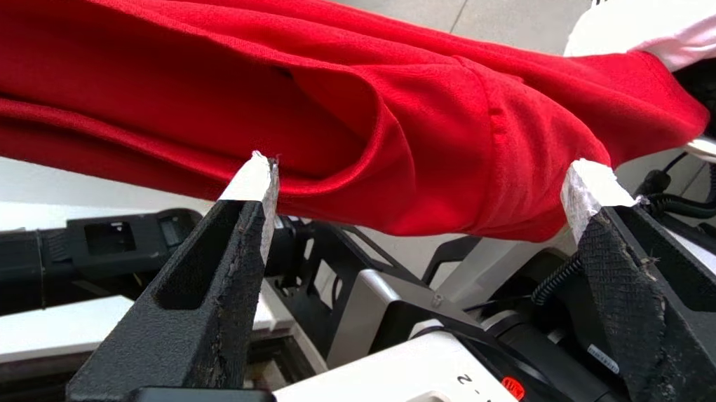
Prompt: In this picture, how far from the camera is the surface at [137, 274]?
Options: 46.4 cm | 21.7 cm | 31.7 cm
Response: 46.4 cm

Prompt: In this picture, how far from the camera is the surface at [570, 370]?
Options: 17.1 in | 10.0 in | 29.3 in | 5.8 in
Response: 17.1 in

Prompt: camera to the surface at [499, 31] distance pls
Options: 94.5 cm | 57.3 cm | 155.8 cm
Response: 94.5 cm

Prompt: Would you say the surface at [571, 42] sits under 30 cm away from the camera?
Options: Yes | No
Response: No

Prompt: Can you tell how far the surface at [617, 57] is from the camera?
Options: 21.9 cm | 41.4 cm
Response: 41.4 cm

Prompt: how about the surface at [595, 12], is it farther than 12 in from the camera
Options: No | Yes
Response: Yes

